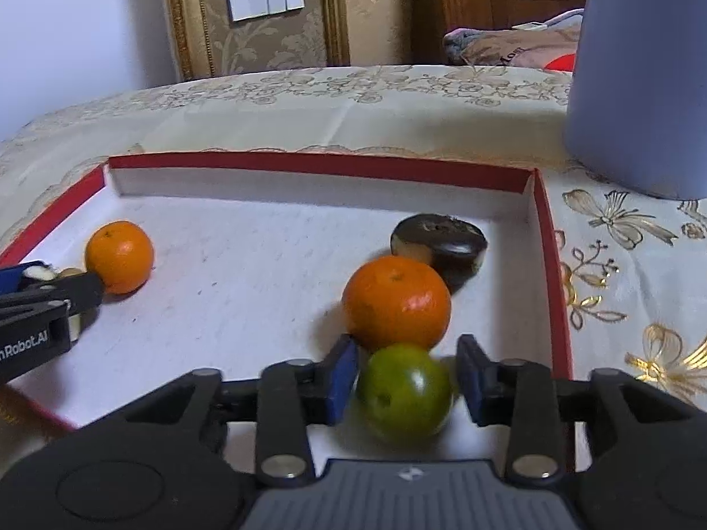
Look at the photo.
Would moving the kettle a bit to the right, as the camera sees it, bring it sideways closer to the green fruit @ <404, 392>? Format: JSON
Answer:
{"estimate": "no"}
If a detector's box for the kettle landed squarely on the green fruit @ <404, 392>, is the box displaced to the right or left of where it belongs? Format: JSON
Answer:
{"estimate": "left"}
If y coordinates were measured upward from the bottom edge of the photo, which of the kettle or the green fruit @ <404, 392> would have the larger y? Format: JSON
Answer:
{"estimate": "the kettle"}
